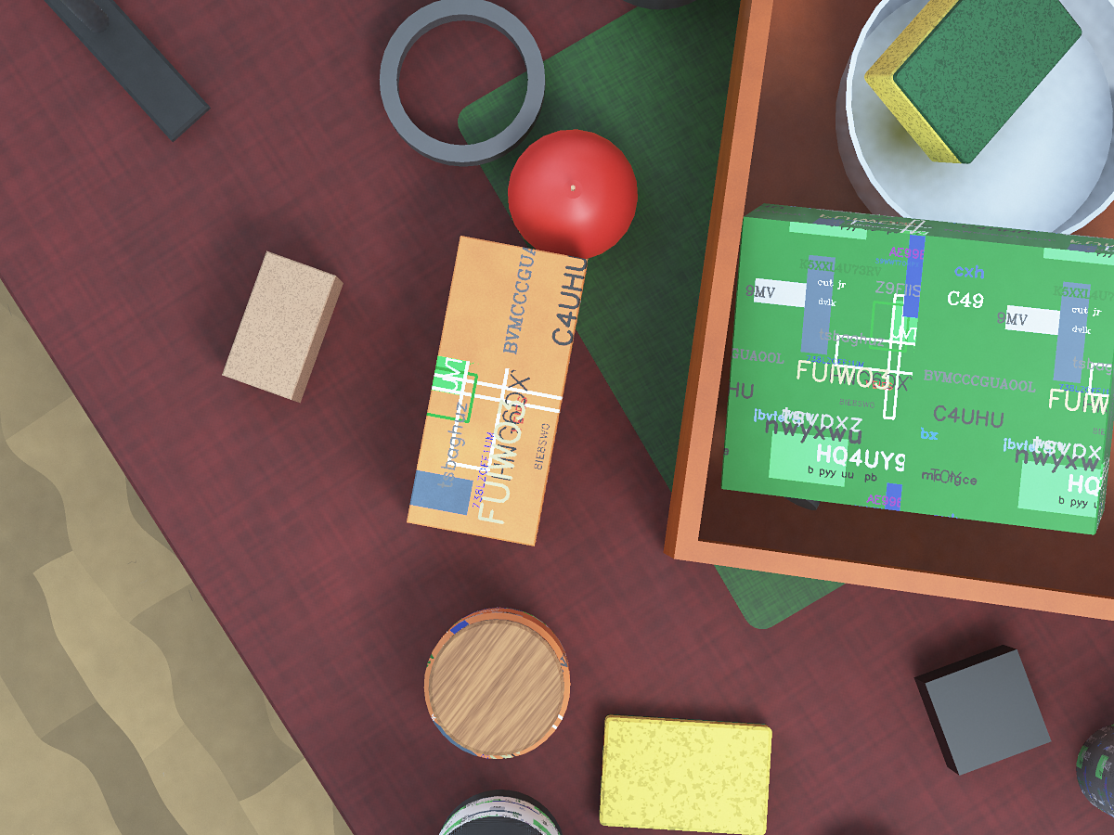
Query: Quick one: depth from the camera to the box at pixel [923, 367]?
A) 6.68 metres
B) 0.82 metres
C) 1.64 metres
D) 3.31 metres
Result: C)
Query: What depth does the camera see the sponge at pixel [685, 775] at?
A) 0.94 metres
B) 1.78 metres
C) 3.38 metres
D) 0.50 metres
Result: B)
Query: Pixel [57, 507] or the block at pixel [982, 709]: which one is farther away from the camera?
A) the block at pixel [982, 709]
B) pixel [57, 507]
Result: B)
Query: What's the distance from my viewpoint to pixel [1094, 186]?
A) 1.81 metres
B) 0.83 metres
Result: A)
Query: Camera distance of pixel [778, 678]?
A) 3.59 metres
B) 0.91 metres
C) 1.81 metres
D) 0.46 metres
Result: C)
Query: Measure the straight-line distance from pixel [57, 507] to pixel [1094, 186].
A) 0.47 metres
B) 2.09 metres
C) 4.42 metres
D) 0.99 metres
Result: D)
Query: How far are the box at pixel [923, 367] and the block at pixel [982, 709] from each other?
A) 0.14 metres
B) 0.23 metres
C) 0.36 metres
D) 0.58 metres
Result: B)
